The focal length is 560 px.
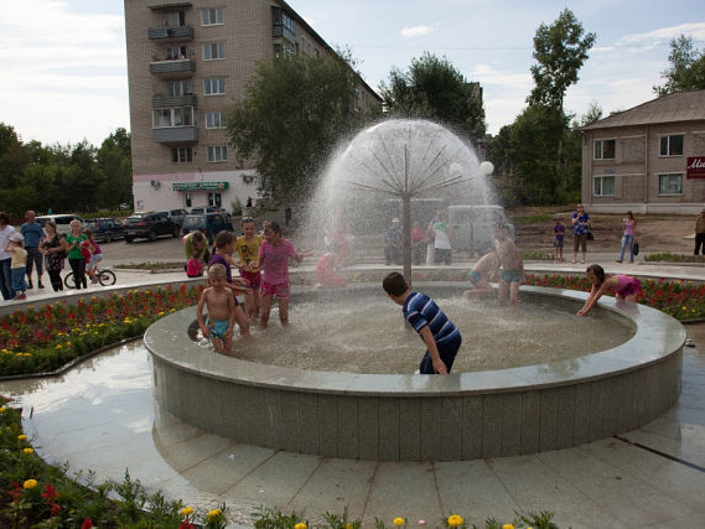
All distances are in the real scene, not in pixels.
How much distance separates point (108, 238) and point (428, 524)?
116 ft

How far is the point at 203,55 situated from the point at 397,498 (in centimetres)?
4724

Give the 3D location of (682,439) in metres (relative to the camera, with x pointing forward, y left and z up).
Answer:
(4.50, -2.67, -1.41)

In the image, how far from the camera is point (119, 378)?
259 inches

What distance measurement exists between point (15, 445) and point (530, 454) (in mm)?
3879

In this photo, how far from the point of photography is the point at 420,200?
70.1ft

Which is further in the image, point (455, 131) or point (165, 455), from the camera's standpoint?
point (455, 131)

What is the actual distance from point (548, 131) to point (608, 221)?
940 inches

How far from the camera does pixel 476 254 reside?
19.5m

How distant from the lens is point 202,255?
412 inches

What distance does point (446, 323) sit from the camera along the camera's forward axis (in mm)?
4867

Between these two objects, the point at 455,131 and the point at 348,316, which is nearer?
the point at 348,316

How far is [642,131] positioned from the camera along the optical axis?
3907 centimetres

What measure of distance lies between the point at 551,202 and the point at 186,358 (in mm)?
55919

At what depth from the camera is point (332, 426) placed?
13.9ft

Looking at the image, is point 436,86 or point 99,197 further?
point 99,197

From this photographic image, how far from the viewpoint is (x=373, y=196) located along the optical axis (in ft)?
84.1

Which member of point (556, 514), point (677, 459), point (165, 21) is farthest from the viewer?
point (165, 21)

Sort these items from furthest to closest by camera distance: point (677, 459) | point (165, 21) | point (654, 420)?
point (165, 21) > point (654, 420) > point (677, 459)

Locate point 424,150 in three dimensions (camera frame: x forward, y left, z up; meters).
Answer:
(15.93, -2.05, 3.25)

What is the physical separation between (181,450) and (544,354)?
13.4 feet

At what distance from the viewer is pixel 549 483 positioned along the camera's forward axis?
150 inches

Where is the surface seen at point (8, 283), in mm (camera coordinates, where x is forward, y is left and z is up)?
(11846, 7276, -393)
